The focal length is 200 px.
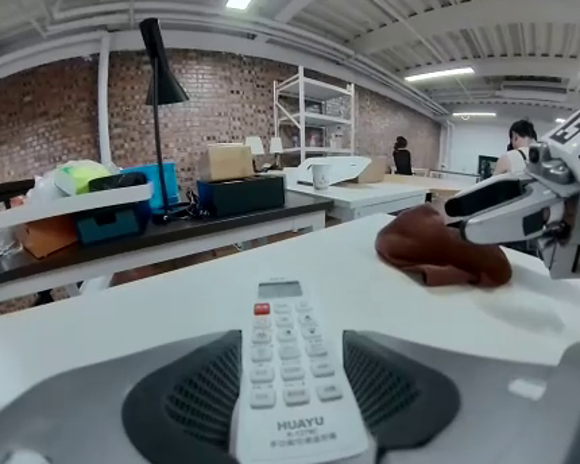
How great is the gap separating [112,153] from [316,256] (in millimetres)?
2662

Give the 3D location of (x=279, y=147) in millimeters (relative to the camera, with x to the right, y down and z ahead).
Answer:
(-114, -978, 2258)

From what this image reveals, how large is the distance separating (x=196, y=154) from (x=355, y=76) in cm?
322.4

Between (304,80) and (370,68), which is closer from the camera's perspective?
(304,80)

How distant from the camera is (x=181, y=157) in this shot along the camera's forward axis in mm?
2202

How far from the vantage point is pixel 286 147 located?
287.0 cm

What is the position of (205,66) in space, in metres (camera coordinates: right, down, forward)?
(-1.030, -2.049, 2.003)

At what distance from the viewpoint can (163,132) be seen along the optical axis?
2.011 meters

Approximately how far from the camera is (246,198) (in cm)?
50.4

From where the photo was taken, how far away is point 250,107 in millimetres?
2464

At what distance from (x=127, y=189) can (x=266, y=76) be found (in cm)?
296.9

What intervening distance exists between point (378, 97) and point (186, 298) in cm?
502.9

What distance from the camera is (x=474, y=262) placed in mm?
169

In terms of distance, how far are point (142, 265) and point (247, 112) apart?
2680 mm

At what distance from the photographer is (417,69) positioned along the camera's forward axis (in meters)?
3.164

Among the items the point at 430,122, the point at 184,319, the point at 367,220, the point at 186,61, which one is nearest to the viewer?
the point at 184,319

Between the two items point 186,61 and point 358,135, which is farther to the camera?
point 358,135

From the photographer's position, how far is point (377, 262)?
0.238m

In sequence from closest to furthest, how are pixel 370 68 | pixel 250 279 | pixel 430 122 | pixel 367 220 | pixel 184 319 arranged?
pixel 184 319
pixel 250 279
pixel 367 220
pixel 370 68
pixel 430 122

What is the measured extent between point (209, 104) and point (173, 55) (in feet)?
2.520

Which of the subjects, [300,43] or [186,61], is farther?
[300,43]

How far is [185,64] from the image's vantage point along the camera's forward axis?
1.871 meters

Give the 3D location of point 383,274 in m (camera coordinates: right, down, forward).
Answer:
(0.103, 0.047, 0.212)
